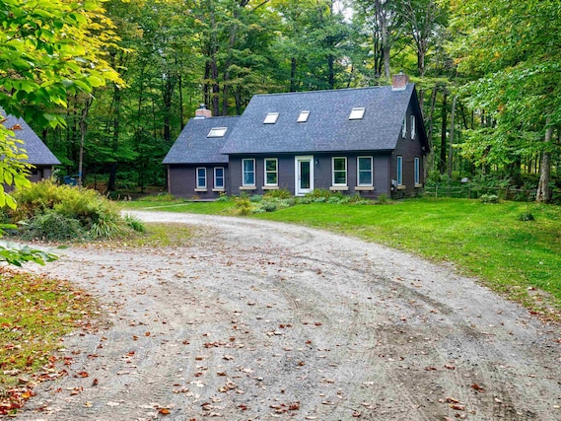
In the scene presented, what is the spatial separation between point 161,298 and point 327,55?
106 ft

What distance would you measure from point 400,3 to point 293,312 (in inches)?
1222

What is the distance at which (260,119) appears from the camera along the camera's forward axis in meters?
28.0

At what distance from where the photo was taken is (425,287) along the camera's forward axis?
8597 millimetres

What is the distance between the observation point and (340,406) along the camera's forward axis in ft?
14.0

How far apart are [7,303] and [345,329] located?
16.1ft

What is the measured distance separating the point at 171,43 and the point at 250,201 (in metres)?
17.9

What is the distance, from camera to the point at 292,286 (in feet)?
28.4

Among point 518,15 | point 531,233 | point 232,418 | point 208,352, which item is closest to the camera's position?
point 232,418

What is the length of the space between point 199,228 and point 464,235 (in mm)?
8226

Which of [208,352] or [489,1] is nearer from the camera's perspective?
[208,352]

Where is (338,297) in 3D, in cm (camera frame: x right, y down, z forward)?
(95, 142, 798)

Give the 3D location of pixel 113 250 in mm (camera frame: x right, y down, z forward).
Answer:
(-4185, 1016, 12352)

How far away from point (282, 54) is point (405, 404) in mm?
34990

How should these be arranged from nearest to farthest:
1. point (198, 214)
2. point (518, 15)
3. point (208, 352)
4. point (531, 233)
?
point (208, 352) → point (518, 15) → point (531, 233) → point (198, 214)

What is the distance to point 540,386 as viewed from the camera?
15.4 feet

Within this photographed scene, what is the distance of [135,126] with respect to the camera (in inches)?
1388

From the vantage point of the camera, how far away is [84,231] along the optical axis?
13.9 meters

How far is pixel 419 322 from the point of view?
668 centimetres

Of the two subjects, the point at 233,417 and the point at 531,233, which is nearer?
the point at 233,417

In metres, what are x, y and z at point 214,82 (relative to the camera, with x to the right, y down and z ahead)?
(-4.73, -9.19, 35.18)

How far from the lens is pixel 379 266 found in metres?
10.3

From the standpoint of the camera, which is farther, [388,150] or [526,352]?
[388,150]
